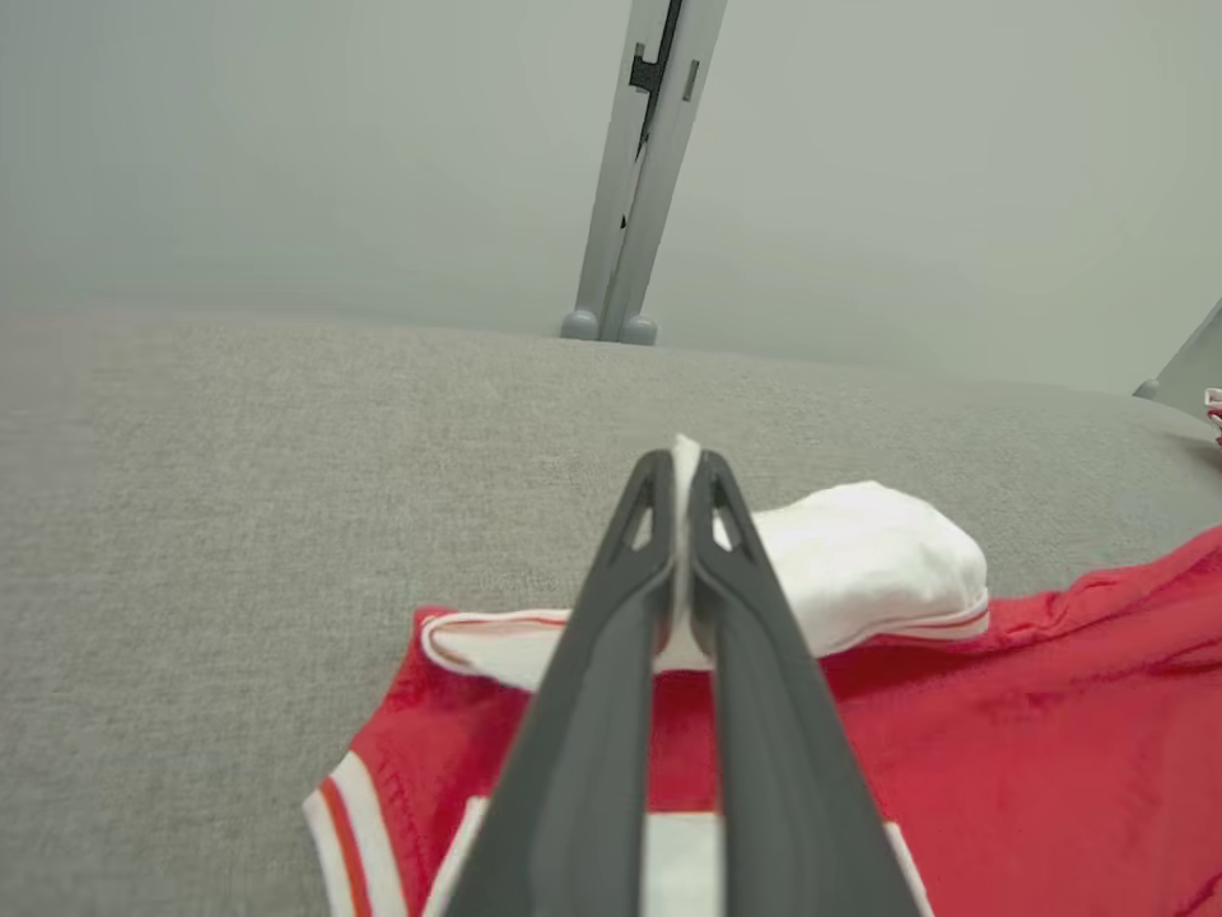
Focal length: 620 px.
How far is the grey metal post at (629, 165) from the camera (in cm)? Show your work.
Physical span ≈ 7.9 cm
Endpoints: (602, 160), (679, 176)
Span in the image = sqrt((679 - 602)^2 + (176 - 160)^2) = 79 px
Distance = focal length * physical span / span in the image = 620 * 7.9 / 79 = 62.0 cm
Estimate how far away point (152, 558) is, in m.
0.189
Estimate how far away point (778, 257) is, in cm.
71.5
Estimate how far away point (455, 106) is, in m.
0.531
